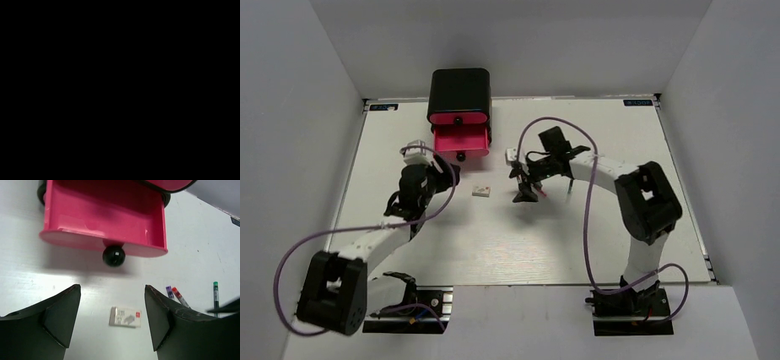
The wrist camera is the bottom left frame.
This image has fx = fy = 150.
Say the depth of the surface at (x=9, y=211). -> 22.7 cm.
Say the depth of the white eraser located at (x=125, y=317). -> 25.4 cm.
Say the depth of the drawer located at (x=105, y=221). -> 22.0 cm.
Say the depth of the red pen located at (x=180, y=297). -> 34.1 cm.
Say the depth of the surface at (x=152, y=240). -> 24.7 cm.
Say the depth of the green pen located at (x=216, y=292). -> 41.6 cm.
